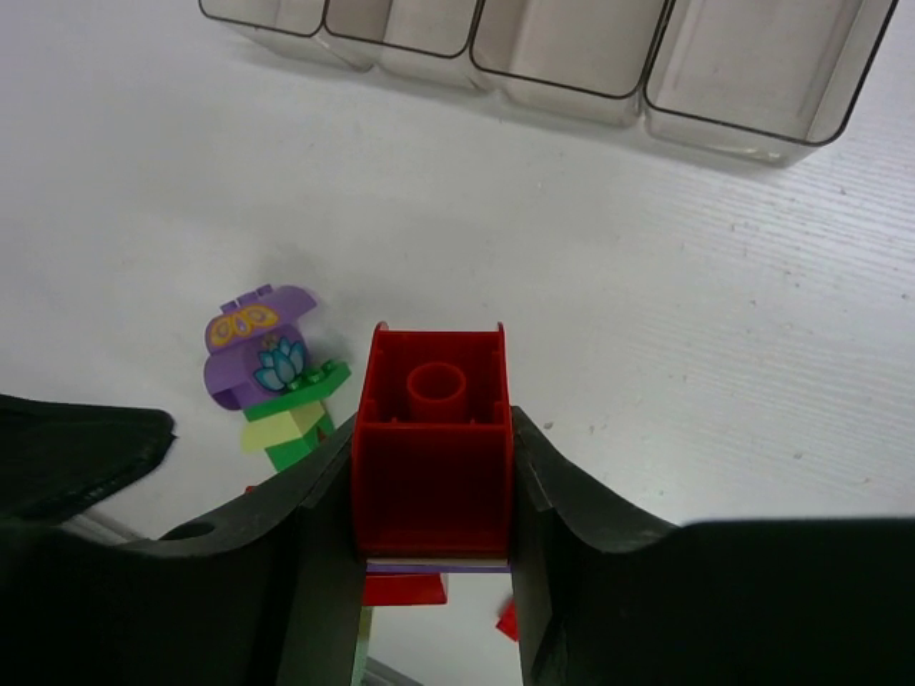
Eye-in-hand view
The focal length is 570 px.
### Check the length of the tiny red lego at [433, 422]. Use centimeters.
5.3 cm

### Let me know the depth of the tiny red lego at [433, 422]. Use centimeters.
12.5 cm

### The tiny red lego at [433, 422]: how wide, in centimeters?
3.2 cm

